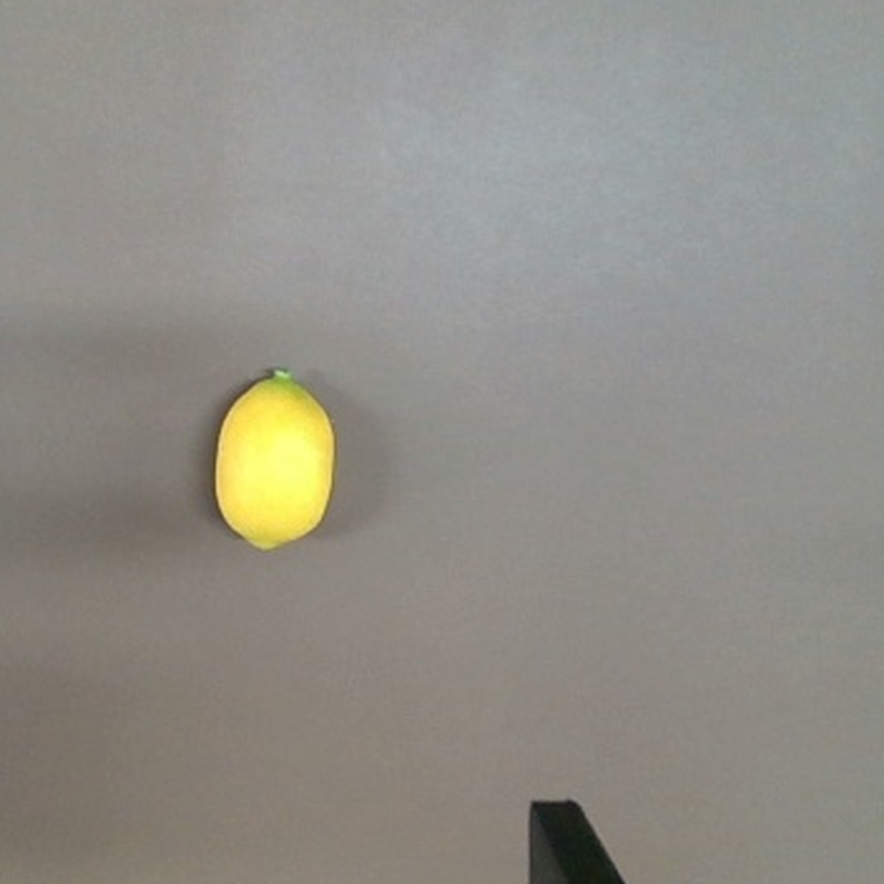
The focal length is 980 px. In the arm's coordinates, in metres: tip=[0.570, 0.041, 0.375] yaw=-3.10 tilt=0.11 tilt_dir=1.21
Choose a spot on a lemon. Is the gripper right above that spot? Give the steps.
Lemon: pixel (272, 458)
Spot straight below the gripper: (308, 445)
Gap right in the picture ≈ -0.017 m
Gap up in the picture ≈ -0.006 m
Picture right, in the arm's axes = (cos(yaw), sin(yaw)) = (cos(-3.10), sin(-3.10)) = (-0.999, -0.042)
Picture up, in the arm's axes = (-sin(yaw), cos(yaw)) = (0.042, -0.999)
Move = gap right * picture right + gap up * picture up = -0.017 * (-0.999, -0.042) + (-0.006) * (0.042, -0.999) = (0.017, 0.007) m
New position = tip + move = (0.570, 0.041) + (0.017, 0.007) = (0.587, 0.048) m
Distance to move = sqrt(0.017^2 + 0.007^2) = 0.018 m
Lined up (within 0.02 m)? 0.018 < 0.02, so yes
